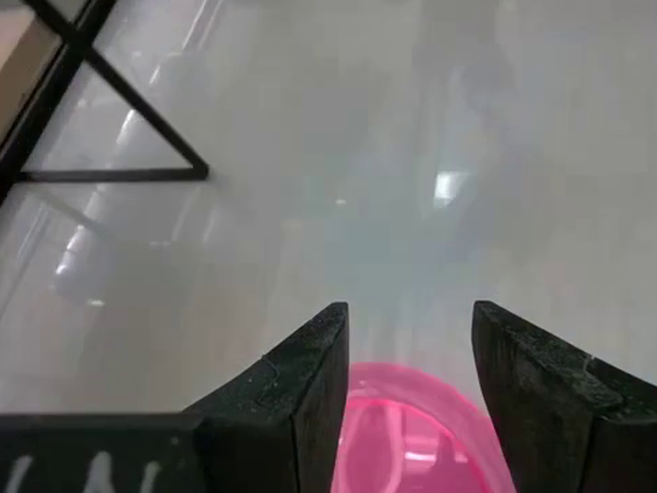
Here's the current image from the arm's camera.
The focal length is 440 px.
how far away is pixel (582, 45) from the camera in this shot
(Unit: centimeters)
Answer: 29.3 cm.
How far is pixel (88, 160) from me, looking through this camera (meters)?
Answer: 0.404 m.
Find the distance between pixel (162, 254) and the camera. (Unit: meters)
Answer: 0.331 m.
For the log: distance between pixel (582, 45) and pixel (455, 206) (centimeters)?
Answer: 15.3 cm.
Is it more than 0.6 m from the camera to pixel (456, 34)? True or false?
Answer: False.
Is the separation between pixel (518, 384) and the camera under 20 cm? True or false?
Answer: True.
